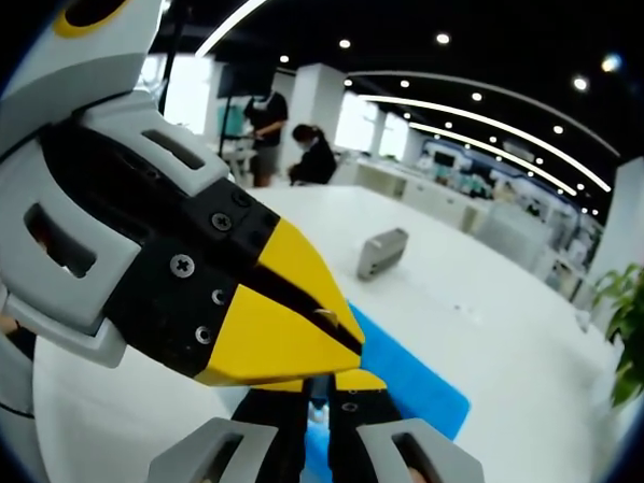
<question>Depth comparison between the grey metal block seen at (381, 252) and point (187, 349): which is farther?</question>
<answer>The grey metal block seen at (381, 252)</answer>
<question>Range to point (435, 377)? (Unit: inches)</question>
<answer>Approximately 5.8 in</answer>
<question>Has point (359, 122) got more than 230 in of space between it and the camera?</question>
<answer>No</answer>
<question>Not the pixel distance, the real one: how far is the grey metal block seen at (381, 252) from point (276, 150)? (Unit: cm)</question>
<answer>Approximately 248.7 cm</answer>
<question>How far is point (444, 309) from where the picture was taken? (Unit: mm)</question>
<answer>Approximately 324 mm</answer>
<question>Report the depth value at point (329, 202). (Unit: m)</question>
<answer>Approximately 0.736 m</answer>
